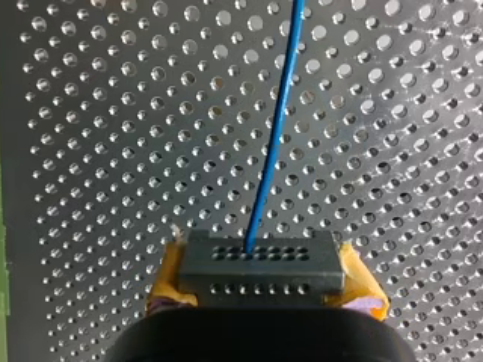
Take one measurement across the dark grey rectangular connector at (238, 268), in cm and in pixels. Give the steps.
True size: about 4.1 cm
Endpoints: (180, 268), (341, 268)
Size in pixels = 341 - 180 = 161 px
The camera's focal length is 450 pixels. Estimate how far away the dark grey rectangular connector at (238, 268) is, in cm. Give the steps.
Distance = focal length * true size / size in pixels = 450 * 4.1 / 161 = 11.5 cm
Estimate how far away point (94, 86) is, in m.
0.311
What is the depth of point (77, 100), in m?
0.316
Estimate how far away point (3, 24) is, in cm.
29.9
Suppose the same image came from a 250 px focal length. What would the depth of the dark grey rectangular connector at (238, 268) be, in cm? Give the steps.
Distance = focal length * true size / size in pixels = 250 * 4.1 / 161 = 6.4 cm
